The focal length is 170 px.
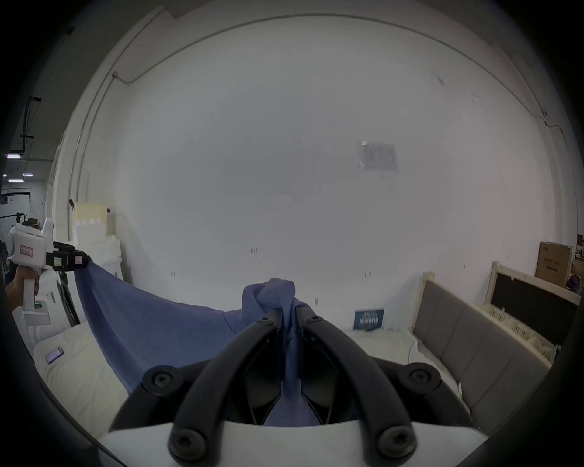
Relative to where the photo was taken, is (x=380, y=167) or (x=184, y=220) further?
(x=184, y=220)

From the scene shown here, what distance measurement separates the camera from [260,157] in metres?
0.870

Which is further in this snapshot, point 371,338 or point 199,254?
point 199,254

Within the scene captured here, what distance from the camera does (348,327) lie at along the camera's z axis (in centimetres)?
88.0

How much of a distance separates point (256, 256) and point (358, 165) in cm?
72.1

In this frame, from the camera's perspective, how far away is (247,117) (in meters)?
0.858

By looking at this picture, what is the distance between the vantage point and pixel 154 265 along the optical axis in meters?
1.036

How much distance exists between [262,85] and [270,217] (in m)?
0.864

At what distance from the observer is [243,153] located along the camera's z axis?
2.884ft

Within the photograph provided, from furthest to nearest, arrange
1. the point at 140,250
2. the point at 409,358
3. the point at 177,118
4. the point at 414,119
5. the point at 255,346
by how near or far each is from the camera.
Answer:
the point at 140,250
the point at 177,118
the point at 414,119
the point at 409,358
the point at 255,346

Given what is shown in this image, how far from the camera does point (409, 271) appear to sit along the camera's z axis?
2.668 ft

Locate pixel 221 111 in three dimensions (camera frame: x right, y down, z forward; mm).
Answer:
(-459, -794, 874)

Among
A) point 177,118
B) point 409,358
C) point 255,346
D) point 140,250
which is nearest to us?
point 255,346

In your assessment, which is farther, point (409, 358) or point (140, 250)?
point (140, 250)

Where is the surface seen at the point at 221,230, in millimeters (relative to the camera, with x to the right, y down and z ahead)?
(-401, -17, 931)

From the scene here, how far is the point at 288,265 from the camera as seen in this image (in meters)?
0.897

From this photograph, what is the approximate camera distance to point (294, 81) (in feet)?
2.631

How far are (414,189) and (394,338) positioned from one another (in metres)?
0.803

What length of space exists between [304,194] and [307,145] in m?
0.270

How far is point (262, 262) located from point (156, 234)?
0.844 meters

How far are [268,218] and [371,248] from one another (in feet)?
1.839

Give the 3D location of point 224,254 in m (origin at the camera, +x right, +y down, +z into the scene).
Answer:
(-0.393, 0.117, 0.940)

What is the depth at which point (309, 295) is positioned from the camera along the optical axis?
89.6 cm
